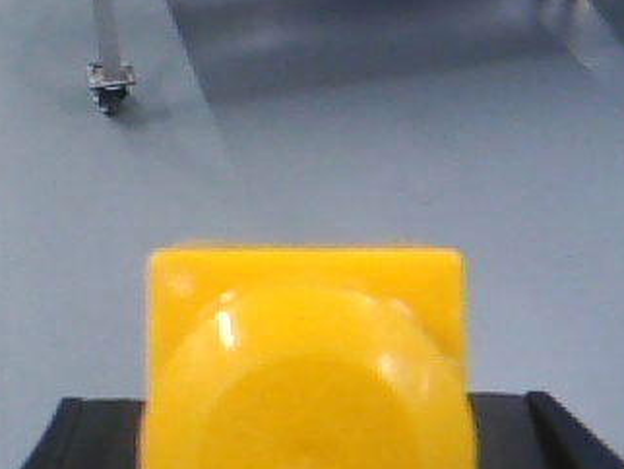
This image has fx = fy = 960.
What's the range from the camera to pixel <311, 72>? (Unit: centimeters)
It's roughly 214.7 centimeters from the lens.
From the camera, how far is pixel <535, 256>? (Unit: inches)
Close to 67.0 inches.
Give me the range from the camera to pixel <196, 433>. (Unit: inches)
Looks like 3.4 inches.
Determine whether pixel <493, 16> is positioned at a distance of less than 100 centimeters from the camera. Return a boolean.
False
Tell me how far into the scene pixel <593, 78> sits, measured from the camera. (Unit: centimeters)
Somewhere near 215.6 centimeters.
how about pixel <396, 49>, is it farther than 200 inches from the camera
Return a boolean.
False
